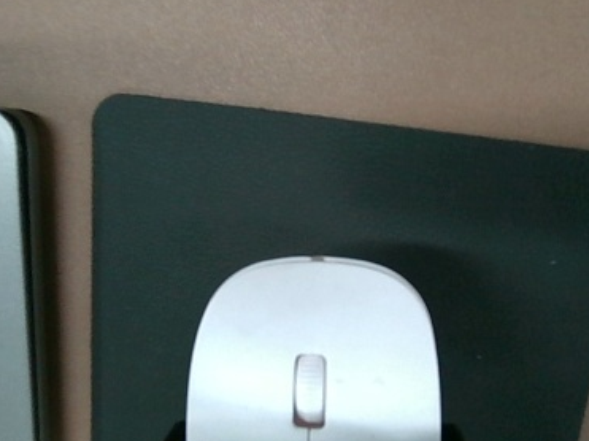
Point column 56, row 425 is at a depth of 22.8 centimeters.
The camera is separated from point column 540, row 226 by 17.0 centimeters.
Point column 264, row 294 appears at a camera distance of 13.3 centimeters.
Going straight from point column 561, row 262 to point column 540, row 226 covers 1.2 centimeters.
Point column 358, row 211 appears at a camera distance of 18.3 centimeters.
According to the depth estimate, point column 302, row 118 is 18.2 centimeters from the camera.
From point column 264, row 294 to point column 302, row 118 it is 6.8 centimeters.
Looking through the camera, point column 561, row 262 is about 17.1 centimeters away.
